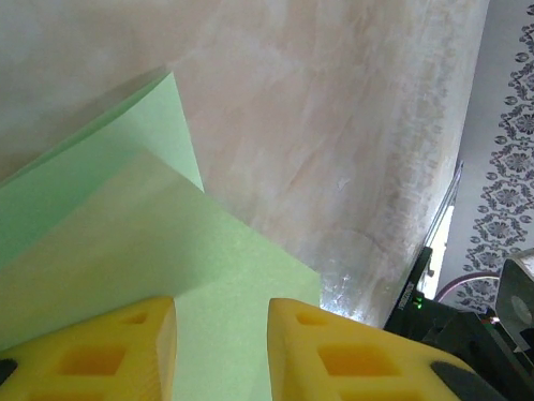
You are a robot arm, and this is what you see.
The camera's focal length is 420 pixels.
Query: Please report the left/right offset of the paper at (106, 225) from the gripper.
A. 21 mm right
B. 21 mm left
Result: B. 21 mm left
